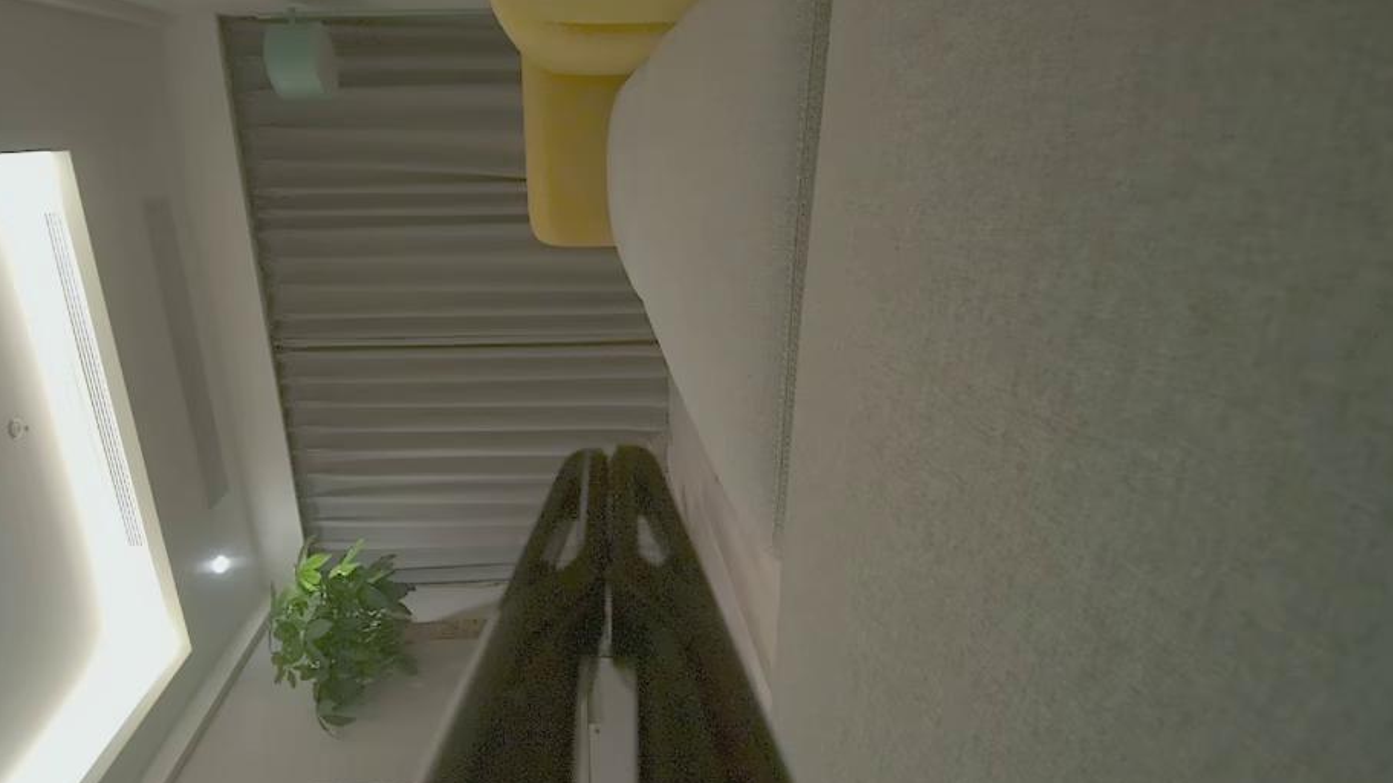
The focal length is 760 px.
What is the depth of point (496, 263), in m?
3.73
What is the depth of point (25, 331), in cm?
275.5
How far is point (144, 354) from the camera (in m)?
3.26
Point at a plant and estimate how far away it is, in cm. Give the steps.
Position in the image: (338, 615)
Endpoints: (275, 674), (395, 580)
Size in pixels = sqrt((395 - 275)^2 + (674 - 580)^2) = 152 px
Real size ≈ 74.7 cm
Depth = focal length * real size / size in pixels = 760 * 74.7 / 152 = 373.5 cm
